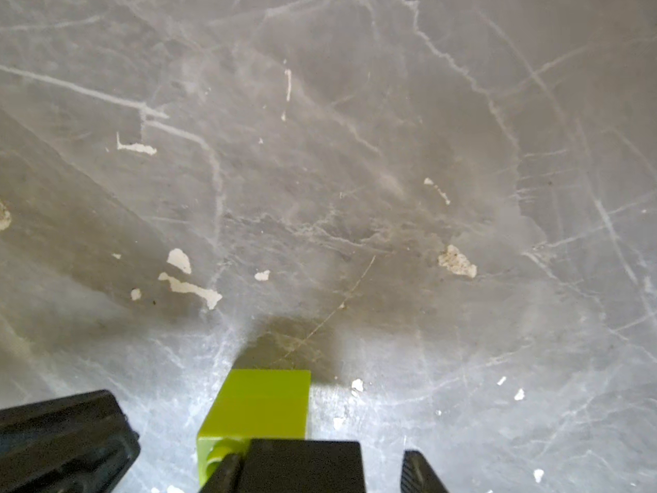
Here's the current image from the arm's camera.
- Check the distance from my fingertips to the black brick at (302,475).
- 2.0 centimeters
